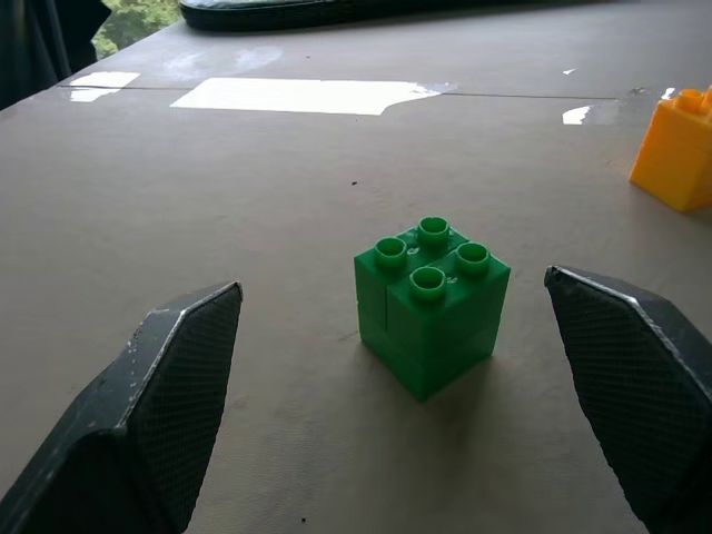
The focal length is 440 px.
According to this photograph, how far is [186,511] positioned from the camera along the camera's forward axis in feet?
0.226

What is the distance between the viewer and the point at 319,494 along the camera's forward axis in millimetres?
109

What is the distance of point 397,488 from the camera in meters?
0.109

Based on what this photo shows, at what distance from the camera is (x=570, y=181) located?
0.210 metres

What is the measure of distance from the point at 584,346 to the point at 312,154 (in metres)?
0.202

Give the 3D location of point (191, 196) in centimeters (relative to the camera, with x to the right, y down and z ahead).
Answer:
(-8.7, -3.9, 23.1)

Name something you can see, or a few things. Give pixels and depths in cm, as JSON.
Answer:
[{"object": "green cube", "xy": [431, 306], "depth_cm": 11.3}]

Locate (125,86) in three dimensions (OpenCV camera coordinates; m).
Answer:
(-0.205, -0.164, 0.386)

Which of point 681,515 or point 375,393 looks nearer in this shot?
point 681,515

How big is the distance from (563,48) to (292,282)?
0.346m

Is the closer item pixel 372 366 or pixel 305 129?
pixel 372 366

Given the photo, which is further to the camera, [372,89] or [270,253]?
[372,89]

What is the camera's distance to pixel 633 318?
0.071 m

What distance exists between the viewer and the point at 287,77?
372mm

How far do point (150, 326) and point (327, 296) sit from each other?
0.094 meters

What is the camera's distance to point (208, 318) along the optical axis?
8.2 centimetres

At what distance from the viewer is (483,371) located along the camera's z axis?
0.136 metres

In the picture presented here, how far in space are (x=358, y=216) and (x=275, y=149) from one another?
94mm
